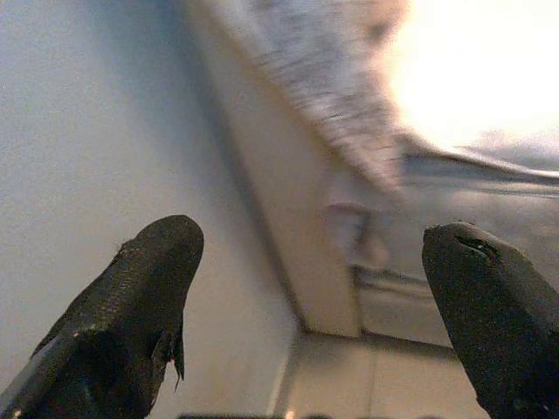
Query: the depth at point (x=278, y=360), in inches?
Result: about 29.3 in
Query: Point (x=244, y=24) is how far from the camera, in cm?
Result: about 29.4 cm
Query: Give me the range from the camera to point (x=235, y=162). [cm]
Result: about 48.9 cm
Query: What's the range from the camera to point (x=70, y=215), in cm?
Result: about 26.6 cm
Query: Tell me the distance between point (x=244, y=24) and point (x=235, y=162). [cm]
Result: about 21.7 cm
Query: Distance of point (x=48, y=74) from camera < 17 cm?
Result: no
